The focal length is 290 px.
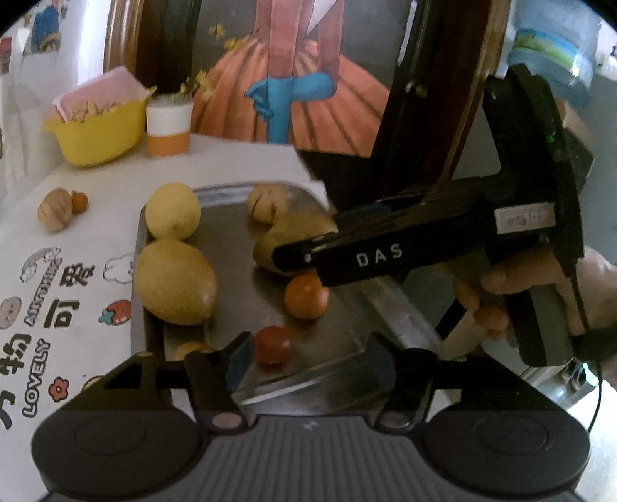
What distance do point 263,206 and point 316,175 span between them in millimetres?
668

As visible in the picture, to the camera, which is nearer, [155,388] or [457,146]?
[155,388]

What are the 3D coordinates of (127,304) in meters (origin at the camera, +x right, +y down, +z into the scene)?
(-0.144, 0.029, 0.189)

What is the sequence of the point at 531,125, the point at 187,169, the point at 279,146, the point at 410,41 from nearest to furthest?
the point at 531,125 < the point at 187,169 < the point at 279,146 < the point at 410,41

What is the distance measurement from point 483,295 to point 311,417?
13.8 cm

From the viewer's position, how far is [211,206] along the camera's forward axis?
1.022ft

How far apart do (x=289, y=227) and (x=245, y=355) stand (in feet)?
0.426

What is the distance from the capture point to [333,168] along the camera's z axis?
2.959ft

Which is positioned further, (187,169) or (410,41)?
(410,41)

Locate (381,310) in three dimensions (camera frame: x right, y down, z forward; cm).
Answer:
(5.7, 3.4, 22.3)

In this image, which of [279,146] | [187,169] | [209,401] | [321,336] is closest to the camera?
[209,401]

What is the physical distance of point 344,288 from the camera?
0.242 metres

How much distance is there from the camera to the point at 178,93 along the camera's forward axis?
14.57 inches

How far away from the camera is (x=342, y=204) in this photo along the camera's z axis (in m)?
1.008

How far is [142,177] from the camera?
353mm

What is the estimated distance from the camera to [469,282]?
0.153 meters

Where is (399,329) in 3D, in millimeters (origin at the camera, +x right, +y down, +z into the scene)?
(67, 47, 207)

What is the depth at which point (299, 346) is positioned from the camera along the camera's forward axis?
19.3 centimetres

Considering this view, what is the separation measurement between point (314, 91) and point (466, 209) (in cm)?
77.9

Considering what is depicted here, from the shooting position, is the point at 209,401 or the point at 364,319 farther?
the point at 364,319

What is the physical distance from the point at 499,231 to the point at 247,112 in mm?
787

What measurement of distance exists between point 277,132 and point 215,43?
13.14 inches

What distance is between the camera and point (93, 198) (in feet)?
0.956
